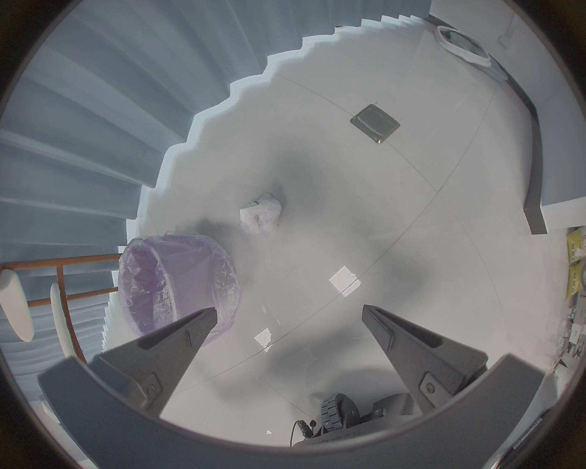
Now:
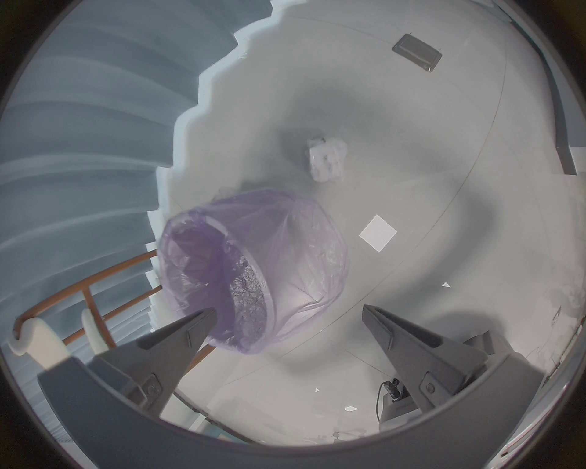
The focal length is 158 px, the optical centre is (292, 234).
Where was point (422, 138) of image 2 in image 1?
[351, 207]
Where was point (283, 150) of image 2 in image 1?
[236, 201]
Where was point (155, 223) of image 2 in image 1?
[130, 230]
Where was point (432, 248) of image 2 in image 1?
[347, 305]
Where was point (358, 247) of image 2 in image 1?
[279, 292]
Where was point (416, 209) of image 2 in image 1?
[334, 268]
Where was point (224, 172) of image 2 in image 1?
[191, 206]
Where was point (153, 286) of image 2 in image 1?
[114, 284]
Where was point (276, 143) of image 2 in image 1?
[232, 194]
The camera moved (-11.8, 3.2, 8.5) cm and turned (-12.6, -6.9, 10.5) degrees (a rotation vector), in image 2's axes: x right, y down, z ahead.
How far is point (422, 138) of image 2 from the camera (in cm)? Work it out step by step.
Same point in image 1: (351, 207)
Lens distortion: too large to triangulate
Estimated depth ≈ 25.6 cm
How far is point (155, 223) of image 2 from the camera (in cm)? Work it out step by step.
Same point in image 1: (130, 230)
Lens distortion: too large to triangulate
Estimated depth ≈ 55.3 cm
